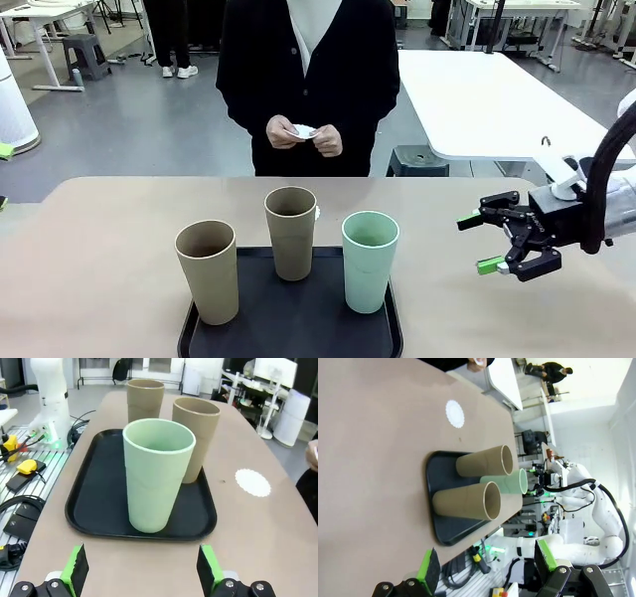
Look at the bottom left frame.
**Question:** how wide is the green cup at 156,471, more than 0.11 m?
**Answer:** No

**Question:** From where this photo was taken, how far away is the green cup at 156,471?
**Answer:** 0.223 m

